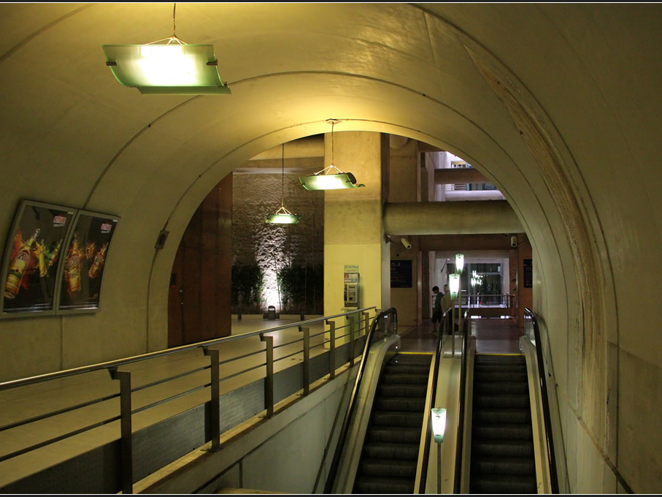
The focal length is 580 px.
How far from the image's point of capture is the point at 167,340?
1020cm

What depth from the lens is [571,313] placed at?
19.6ft

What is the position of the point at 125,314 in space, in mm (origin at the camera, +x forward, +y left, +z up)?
(8895, 3161, -1015)

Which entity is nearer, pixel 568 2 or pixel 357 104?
pixel 568 2

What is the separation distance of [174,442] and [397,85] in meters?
4.67

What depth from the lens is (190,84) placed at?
4534 millimetres

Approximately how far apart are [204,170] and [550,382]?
20.7ft

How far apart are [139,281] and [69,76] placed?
4.32 m

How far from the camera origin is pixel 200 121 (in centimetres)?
788

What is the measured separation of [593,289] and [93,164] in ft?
19.2

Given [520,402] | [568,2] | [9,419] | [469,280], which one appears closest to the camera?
[568,2]

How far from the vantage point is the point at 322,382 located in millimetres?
8511

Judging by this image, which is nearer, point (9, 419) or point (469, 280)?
point (9, 419)

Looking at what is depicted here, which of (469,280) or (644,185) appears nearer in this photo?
(644,185)

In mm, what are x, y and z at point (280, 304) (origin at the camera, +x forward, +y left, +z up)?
(18559, 1620, -1797)

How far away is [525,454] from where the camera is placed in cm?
807

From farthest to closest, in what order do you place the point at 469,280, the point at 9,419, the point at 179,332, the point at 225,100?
the point at 469,280, the point at 179,332, the point at 225,100, the point at 9,419

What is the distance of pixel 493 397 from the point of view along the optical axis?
30.2 ft

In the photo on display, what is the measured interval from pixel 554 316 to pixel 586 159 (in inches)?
183

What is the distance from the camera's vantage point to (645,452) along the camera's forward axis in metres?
3.01

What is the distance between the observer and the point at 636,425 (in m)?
3.21

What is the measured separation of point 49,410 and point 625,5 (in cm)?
574

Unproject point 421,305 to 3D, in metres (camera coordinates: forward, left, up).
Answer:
(19.75, -3.11, -1.97)
